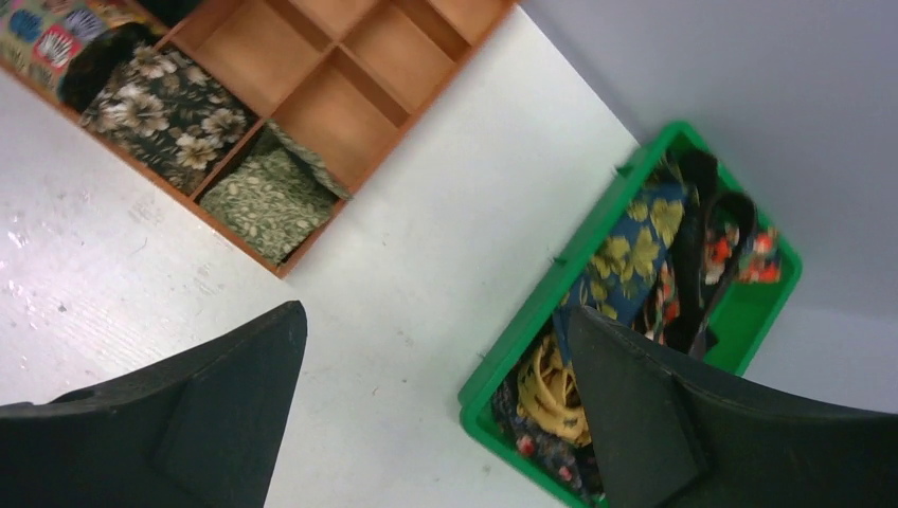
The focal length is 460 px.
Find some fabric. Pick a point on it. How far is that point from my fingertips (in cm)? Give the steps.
Where the fingertips would meet: at (436, 310), depth: about 14.9 cm
Fabric: at (163, 110), depth: about 31.1 cm
Ahead = object depth - fingertip depth = 31.1 - 14.9 = 16.2 cm
Right of the fingertips: about -19.0 cm
Down from the fingertips: about -11.6 cm
Straight-line distance = sqrt(ahead^2 + right^2 + down^2) = sqrt(16.2^2 + (-19.0)^2 + (-11.6)^2) = 27.5 cm
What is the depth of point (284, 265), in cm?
36.2
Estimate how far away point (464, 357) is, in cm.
45.9
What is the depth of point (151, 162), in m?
0.32
